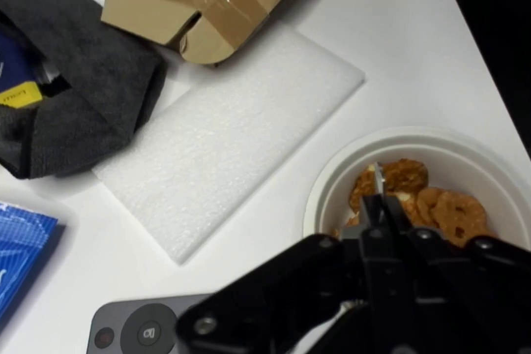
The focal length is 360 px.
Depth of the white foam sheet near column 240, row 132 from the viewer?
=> approximately 317 millimeters
